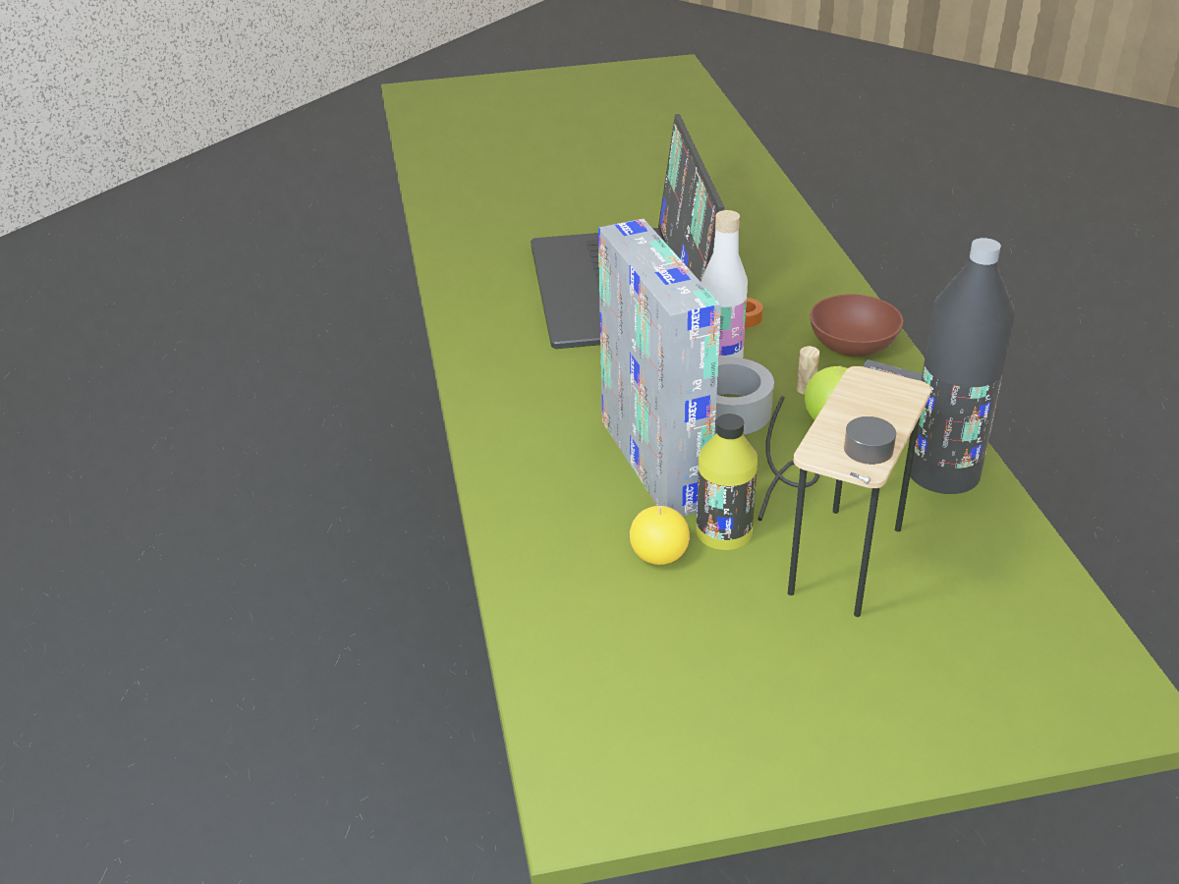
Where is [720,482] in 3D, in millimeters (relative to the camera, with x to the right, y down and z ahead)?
(143, 45, 1379)

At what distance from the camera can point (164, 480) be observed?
2.79 metres

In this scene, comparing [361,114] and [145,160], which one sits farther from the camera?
[361,114]

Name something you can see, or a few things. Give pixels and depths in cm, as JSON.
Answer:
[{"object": "bottle", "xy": [728, 284], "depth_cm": 162.1}]

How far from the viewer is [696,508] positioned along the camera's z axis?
148.4 centimetres

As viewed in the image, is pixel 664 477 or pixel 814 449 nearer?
pixel 814 449

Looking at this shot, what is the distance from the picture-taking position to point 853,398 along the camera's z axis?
133.1cm

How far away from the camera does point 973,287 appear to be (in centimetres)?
136.1

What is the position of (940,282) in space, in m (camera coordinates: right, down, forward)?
(0.949, -0.432, 3.407)

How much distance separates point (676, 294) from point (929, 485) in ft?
1.36

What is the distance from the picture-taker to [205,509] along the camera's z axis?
271.3 centimetres

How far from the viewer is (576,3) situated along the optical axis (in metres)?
5.31

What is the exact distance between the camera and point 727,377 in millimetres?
1666

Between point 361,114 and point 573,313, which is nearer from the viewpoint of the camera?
point 573,313

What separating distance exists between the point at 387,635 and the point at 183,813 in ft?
1.62

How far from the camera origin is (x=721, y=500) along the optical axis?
1.39 meters

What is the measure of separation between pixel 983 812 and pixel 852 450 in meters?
1.08

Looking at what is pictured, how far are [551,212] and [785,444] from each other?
2.364 ft
